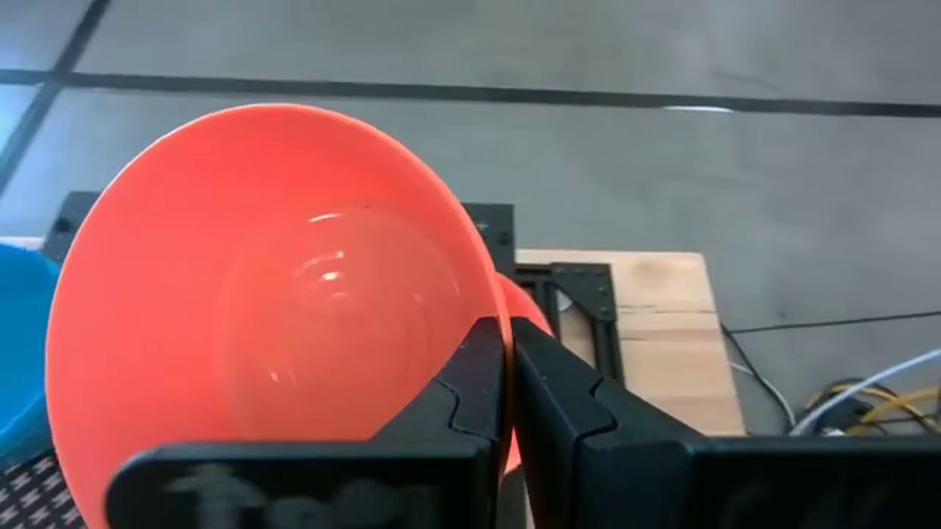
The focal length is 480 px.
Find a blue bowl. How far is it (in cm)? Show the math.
Pixel: (27, 269)
Endpoints: (29, 250), (29, 457)
Size in the image = 457 - 250 = 207 px
True size ≈ 10.7 cm
Distance from the camera = focal length × true size / size in the image = 480 × 10.7 / 207 = 24.8 cm
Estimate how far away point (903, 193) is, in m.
1.668
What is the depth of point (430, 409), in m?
0.065
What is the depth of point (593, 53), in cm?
189.2
